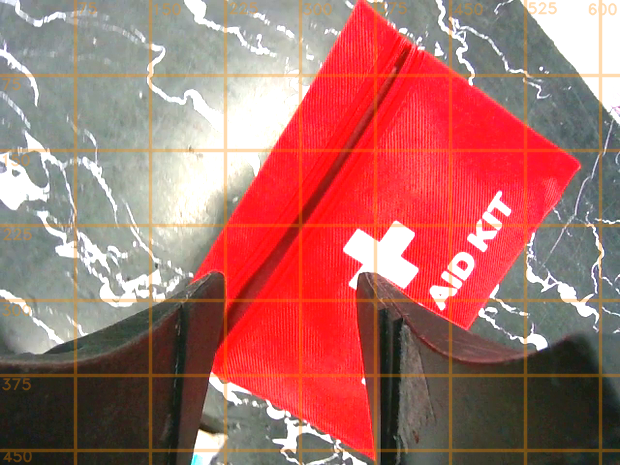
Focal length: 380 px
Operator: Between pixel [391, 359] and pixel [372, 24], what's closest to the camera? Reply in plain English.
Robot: Pixel [391, 359] is closest.
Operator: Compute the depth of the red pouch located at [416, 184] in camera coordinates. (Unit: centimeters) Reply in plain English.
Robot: Its depth is about 16.8 cm.
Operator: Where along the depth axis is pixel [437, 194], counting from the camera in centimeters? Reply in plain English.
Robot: Approximately 17.1 cm.
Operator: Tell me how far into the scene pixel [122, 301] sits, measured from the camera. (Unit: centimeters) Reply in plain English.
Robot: 19.0 cm from the camera.
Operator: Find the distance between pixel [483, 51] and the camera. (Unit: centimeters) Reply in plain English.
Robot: Maybe 18.9 cm.
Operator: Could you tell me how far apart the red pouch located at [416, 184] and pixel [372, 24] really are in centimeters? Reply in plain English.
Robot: My estimate is 7.2 cm.
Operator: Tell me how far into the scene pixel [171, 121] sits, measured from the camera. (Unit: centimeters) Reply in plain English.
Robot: Close to 17.9 cm.
